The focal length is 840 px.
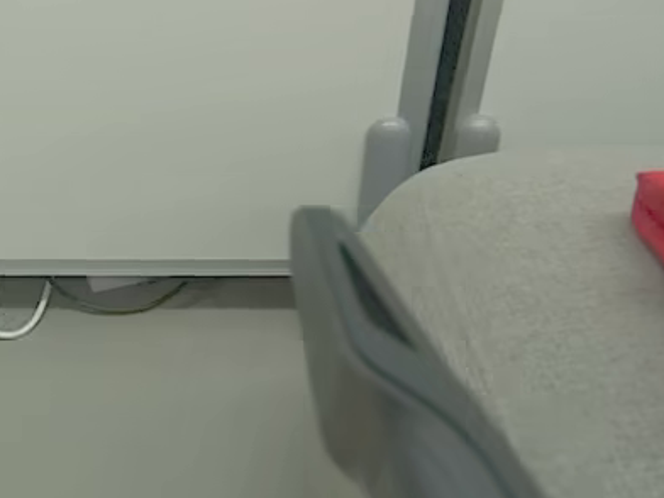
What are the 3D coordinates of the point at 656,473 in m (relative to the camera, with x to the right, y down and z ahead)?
(0.105, 0.074, 0.311)

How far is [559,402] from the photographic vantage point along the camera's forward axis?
343 mm

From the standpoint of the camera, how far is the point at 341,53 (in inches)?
28.93

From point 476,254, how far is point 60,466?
448 mm

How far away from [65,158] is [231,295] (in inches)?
10.28

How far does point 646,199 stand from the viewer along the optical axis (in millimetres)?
412

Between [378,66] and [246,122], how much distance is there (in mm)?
126

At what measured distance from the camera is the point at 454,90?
78.2 centimetres

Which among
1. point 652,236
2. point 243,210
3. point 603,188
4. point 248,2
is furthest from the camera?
point 243,210

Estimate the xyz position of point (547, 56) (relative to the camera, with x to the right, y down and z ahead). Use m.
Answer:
(0.183, -0.169, 0.770)

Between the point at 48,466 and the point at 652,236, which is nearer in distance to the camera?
the point at 652,236

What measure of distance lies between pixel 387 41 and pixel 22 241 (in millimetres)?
397

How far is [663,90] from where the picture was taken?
0.807m

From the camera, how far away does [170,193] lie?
0.786m

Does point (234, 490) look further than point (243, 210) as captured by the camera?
No

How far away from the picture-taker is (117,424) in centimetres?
75.0

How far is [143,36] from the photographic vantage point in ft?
2.264

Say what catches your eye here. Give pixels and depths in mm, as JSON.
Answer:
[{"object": "seat", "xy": [614, 429], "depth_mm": 328}]
